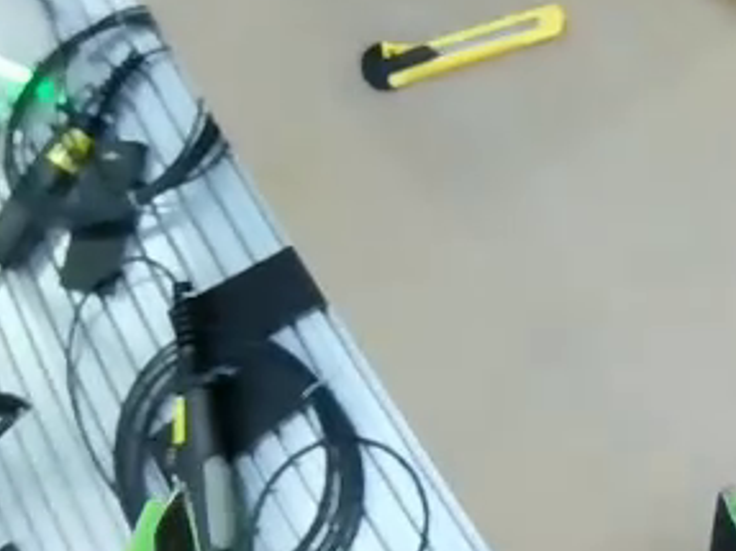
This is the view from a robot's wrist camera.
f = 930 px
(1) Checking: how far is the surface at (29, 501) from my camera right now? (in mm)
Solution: ~845 mm.
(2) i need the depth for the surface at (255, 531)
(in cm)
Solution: ~75.9 cm.
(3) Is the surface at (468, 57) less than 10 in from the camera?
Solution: No.
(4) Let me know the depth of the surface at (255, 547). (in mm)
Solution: ~758 mm.
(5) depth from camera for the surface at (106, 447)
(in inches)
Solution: ~32.6 in.
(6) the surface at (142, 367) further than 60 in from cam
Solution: No.
